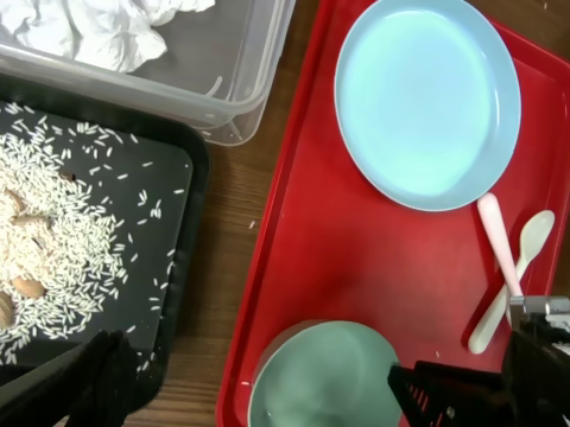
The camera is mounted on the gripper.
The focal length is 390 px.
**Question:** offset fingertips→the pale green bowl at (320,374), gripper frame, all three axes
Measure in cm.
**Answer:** 0 cm right; 18 cm down; 16 cm forward

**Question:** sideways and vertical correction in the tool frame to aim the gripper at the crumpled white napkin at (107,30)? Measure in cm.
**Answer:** 13 cm left; 7 cm up

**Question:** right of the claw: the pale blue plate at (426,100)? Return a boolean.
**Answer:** true

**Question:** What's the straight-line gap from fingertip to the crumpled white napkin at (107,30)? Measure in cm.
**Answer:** 25 cm

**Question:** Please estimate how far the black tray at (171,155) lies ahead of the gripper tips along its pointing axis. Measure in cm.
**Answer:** 19 cm

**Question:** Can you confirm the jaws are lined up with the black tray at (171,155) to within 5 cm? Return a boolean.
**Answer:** false

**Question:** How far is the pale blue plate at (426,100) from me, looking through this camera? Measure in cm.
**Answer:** 34 cm

